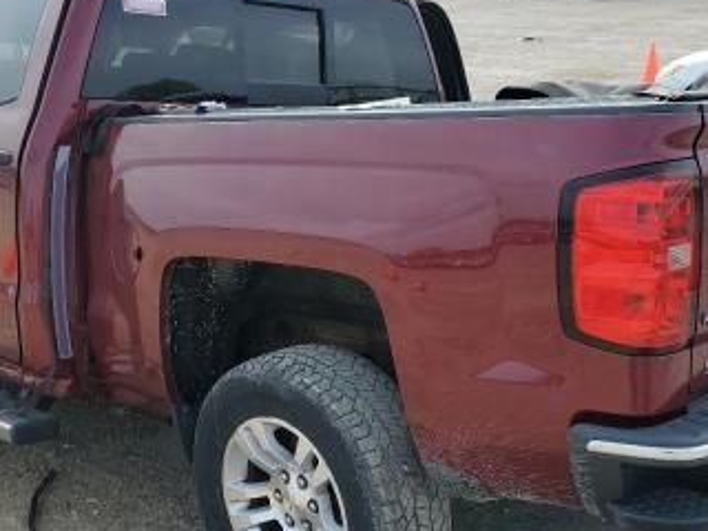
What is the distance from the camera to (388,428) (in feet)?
9.74

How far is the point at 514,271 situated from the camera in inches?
104

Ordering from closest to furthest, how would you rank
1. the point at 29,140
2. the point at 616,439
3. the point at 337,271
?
the point at 616,439, the point at 337,271, the point at 29,140

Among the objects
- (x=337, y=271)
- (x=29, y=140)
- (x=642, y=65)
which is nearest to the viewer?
(x=337, y=271)

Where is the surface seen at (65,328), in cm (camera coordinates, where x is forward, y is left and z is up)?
(375, 93, -20)

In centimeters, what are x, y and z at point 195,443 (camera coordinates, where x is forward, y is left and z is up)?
(342, 47, -53)

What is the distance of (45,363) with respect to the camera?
12.5 ft

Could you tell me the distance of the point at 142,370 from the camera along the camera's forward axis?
12.0 feet

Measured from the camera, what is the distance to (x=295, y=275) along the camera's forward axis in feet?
11.4

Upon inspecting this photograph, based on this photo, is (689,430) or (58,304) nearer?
(689,430)

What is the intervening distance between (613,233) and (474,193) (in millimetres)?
348

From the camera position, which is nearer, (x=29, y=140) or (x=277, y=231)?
(x=277, y=231)

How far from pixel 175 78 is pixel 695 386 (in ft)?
6.94

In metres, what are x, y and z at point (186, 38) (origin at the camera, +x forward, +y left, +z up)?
(4.02, 0.57, 0.78)

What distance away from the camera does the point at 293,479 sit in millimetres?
3200

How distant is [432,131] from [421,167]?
0.09m

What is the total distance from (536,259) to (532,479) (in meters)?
0.54

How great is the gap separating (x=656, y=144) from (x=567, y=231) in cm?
26

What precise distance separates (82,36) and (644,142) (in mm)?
2028

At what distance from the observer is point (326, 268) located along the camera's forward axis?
304 centimetres

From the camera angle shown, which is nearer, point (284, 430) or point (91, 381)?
point (284, 430)

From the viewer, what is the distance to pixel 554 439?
2674 millimetres

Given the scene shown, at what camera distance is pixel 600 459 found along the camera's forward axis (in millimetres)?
2561
